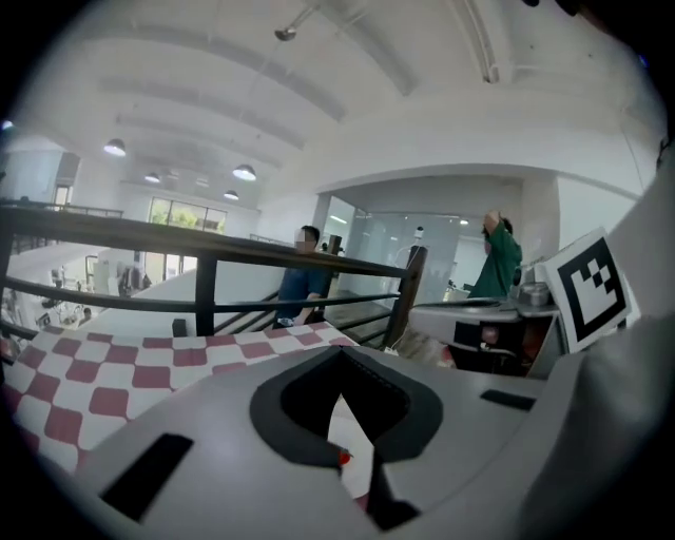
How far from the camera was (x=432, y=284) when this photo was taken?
3.080m

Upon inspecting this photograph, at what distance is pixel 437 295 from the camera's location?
298.5cm

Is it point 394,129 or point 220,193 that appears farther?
point 220,193

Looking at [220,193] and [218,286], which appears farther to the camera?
[220,193]

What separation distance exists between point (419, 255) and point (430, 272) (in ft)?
6.625

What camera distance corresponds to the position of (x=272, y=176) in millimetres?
4888

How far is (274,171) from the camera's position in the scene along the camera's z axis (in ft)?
14.963

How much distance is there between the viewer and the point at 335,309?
294.8 centimetres

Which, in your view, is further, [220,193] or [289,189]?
[220,193]

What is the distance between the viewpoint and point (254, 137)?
119.41 inches

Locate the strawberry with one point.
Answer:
[343, 458]

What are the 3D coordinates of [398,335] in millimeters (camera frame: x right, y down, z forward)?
(623, 725, 1556)

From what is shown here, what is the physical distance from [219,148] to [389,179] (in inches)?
189.67

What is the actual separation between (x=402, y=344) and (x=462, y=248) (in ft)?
10.575

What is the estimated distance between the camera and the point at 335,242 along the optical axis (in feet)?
8.139

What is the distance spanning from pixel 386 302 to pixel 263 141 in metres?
5.156

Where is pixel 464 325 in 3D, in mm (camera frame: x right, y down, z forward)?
(107, 49, 111)

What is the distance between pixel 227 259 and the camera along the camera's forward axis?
42.9cm
